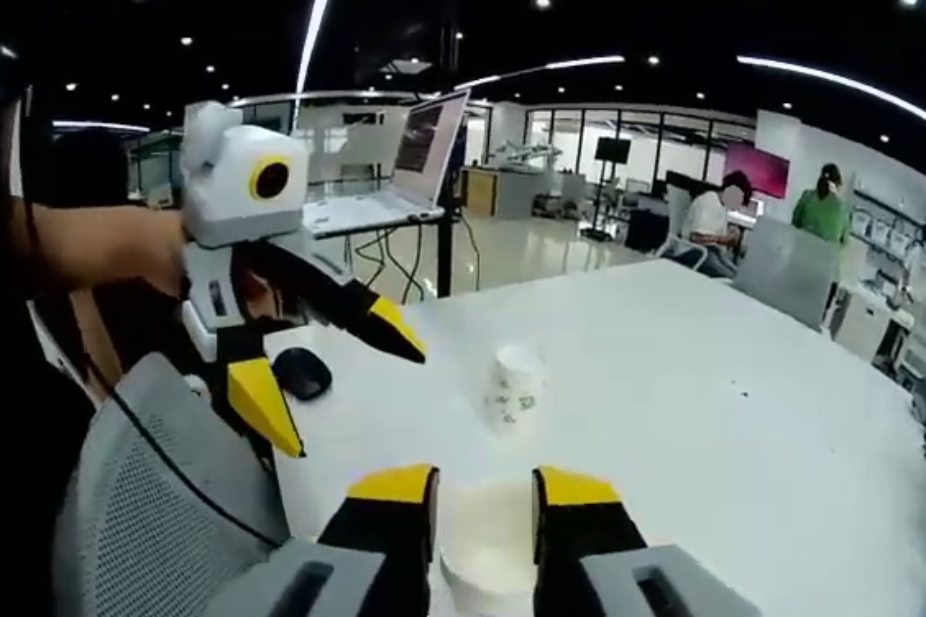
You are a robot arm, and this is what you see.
I'd like to know the width of the paper cup at pixel x=514, y=397. (in m) Round it.
About 0.06 m
How long is it, the paper cup at pixel x=514, y=397 in m? Round it.
About 0.09 m
Guess how far the black mouse is from the lens. (in m) Round it.
About 0.39 m
